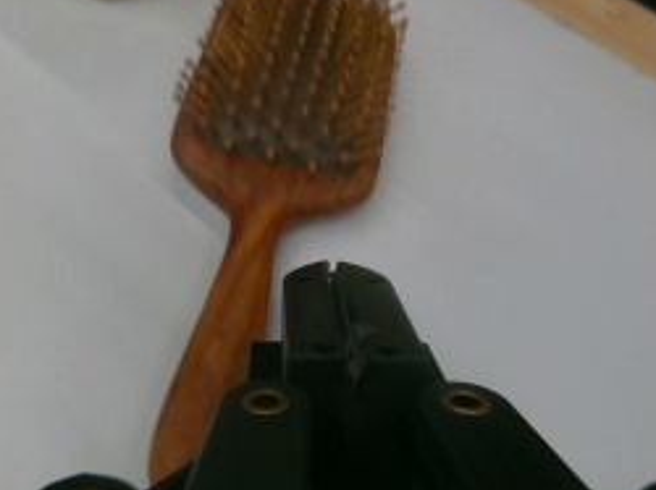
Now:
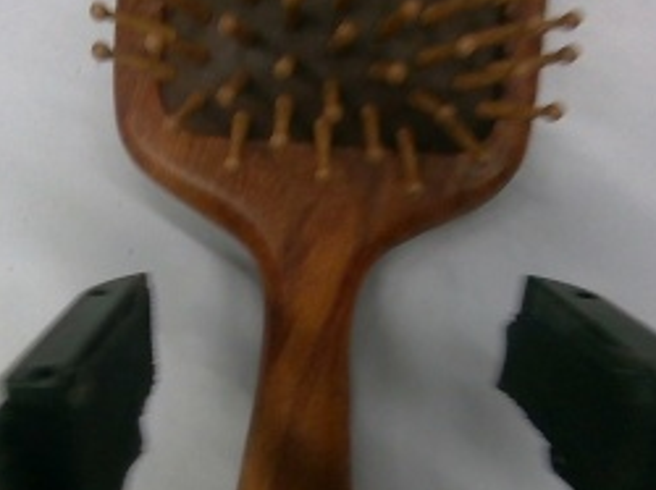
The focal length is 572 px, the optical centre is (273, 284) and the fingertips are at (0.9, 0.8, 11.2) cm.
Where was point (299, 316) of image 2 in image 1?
[248, 232]
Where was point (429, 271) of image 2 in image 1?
[322, 249]
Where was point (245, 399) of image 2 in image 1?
[213, 272]
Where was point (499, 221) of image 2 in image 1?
[363, 235]
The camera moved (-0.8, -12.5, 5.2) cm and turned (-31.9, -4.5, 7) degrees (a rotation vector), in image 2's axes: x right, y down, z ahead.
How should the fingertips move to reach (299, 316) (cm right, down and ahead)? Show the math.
Same point in image 1: (248, 232)
Lens distortion: small
With the camera's turn undone = (248, 232) rotated by (31.9, 4.5, -7) degrees = (263, -146)
Parallax in y = -146 - 316 = -462 px
Pixels from centre = -146 - 284 = -430 px
Depth = (focal length * move down - pixels from centre * move ahead) / parallax = (572 * (-12.5) - (-430) * 5.2) / (-462) = (-7150 - (-2236)) / (-462) = -4914 / (-462) = 10.6 cm
Right of the camera = (x - centre x) * depth / focal length = (299 - 273) * 10.6 / 572 = 0.5 cm
Down from the camera = (y - centre y) * depth / focal length = (316 - 284) * 10.6 / 572 = 0.6 cm
Offset = (right, down, depth) - fingertips = (0.5, 0.6, 10.6) - (0.9, 0.8, 11.2) = (-0.4, -0.2, -0.6) cm
Between the fingers? yes
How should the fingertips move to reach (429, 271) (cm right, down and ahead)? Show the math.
Same point in image 1: (322, 249)
Lens distortion: small
With the camera's turn undone = (322, 249) rotated by (31.9, 4.5, -7) degrees = (357, -136)
Parallax in y = -136 - 271 = -407 px
Pixels from centre = -136 - 284 = -420 px
Depth = (focal length * move down - pixels from centre * move ahead) / parallax = (572 * (-12.5) - (-420) * 5.2) / (-407) = (-7150 - (-2184)) / (-407) = -4966 / (-407) = 12.2 cm
Right of the camera = (x - centre x) * depth / focal length = (429 - 273) * 12.2 / 572 = 3.3 cm
Down from the camera = (y - centre y) * depth / focal length = (271 - 284) * 12.2 / 572 = -0.3 cm
Offset = (right, down, depth) - fingertips = (3.3, -0.3, 12.2) - (0.9, 0.8, 11.2) = (2.4, -1.1, 1.0) cm
Between the fingers? maybe
